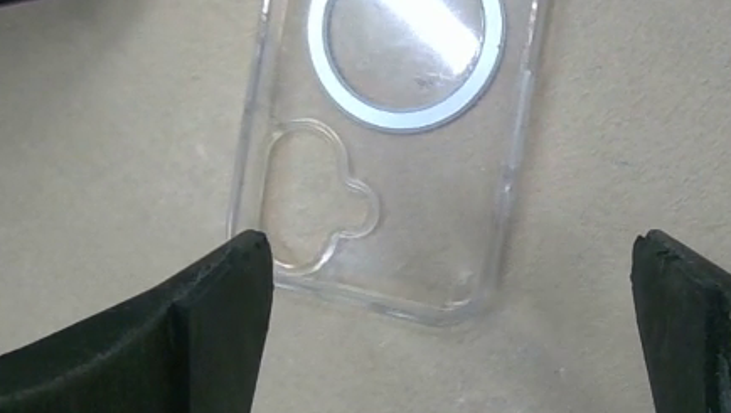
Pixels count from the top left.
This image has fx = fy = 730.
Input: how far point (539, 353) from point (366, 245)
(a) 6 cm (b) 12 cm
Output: a
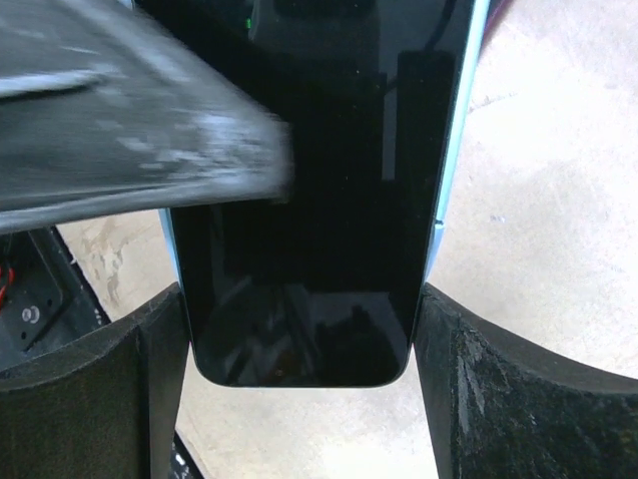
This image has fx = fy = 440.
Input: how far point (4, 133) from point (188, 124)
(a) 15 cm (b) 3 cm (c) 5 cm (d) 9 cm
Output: b
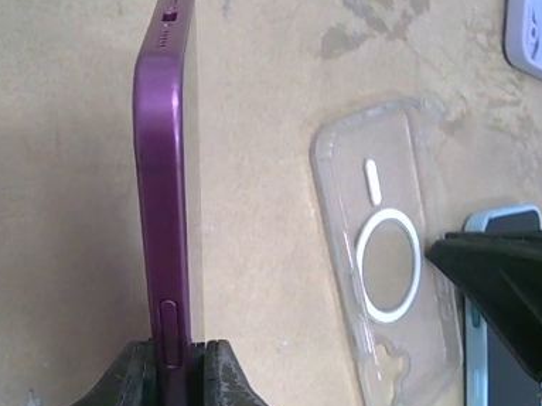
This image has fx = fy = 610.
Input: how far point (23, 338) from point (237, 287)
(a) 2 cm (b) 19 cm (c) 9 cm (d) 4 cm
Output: c
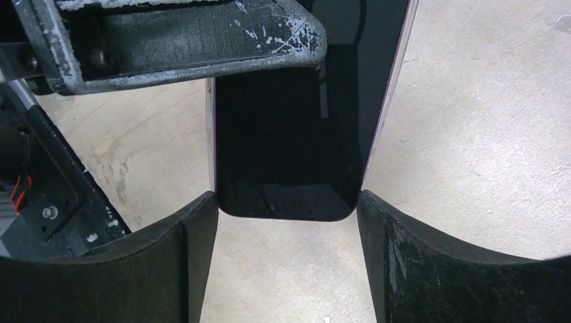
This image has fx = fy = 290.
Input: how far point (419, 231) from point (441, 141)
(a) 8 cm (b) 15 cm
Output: b
